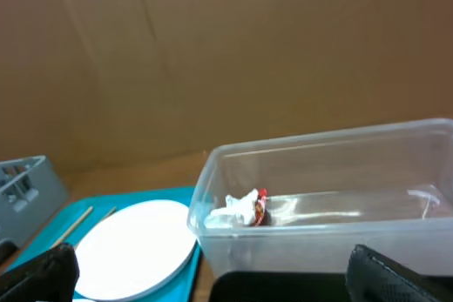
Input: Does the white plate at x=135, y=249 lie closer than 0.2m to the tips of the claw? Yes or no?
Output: No
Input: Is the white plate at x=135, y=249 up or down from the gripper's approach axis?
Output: Down
